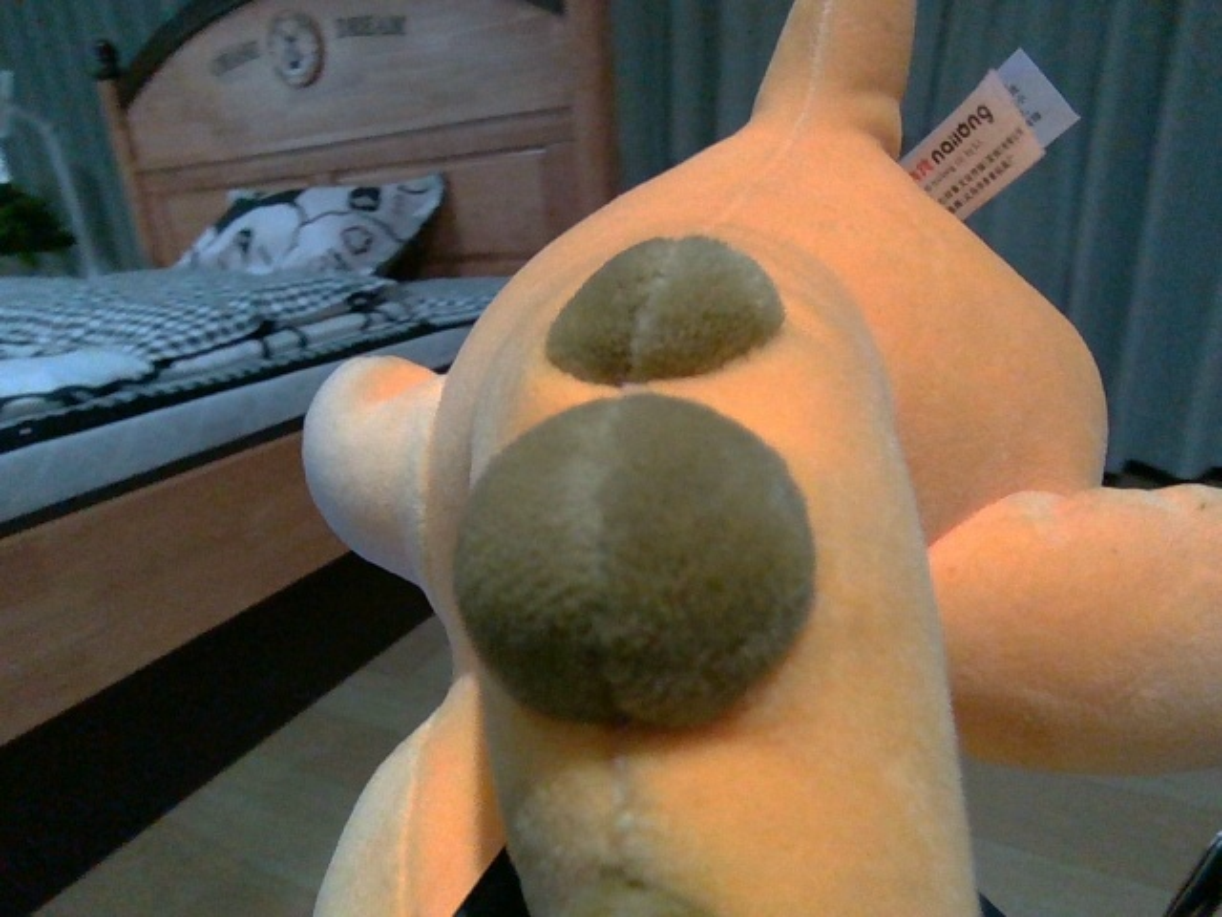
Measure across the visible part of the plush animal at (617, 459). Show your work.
Actual span ≈ 15.2 cm
Opposite edges: (306, 462), (1100, 455)
Apparent span = √((1100 - 306)² + (462 - 455)²) = 794 px
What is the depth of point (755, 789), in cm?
5.5
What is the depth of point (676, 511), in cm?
5.6
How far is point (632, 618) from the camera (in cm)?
5.3
